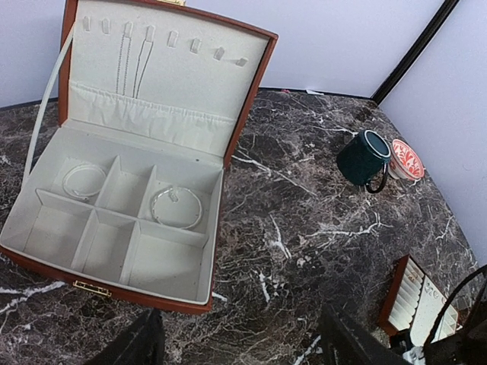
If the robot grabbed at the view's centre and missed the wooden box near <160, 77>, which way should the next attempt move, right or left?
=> Left.
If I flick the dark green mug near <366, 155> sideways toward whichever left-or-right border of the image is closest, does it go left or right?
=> Right.
